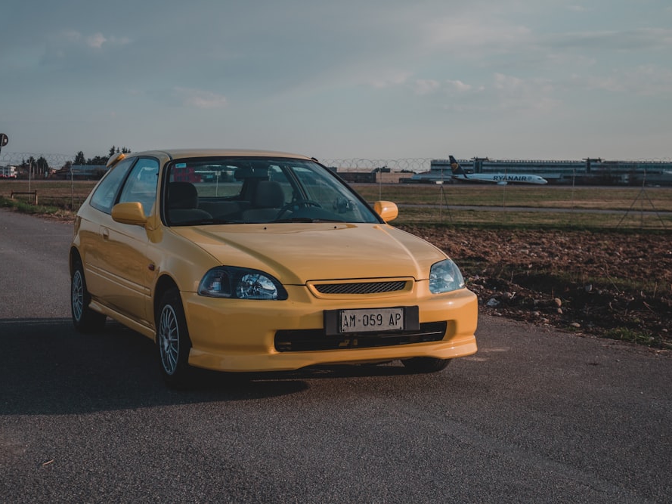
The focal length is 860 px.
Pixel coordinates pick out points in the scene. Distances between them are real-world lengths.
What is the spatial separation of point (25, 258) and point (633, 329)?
9.33 metres

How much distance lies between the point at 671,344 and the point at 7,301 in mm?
6545

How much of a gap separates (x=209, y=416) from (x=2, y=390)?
149 centimetres

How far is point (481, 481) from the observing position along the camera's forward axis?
3.73 meters

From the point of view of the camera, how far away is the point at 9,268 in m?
12.0

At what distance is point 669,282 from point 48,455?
8612mm

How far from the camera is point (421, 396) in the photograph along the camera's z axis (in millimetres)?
5270

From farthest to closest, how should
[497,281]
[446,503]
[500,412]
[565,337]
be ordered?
[497,281], [565,337], [500,412], [446,503]

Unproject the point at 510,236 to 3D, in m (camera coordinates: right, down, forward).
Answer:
(4.06, -0.35, 19.86)

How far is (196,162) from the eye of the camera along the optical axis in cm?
645

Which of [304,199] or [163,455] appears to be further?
[304,199]

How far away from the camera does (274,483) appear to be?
369 cm

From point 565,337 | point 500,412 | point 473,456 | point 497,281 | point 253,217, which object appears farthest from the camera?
point 497,281

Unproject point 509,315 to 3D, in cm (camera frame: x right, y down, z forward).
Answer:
(178, 65, 876)

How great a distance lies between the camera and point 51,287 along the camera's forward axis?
10.1 metres

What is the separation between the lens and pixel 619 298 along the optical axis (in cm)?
903

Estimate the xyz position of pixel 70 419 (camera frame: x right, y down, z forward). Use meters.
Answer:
(-1.46, 0.92, 4.73)

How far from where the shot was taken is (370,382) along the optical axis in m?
5.63

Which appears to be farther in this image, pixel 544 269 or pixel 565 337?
pixel 544 269

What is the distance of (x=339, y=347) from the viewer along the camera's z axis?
16.8 ft

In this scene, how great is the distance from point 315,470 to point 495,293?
6.42 m

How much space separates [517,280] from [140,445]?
7256mm

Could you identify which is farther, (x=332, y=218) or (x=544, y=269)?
(x=544, y=269)
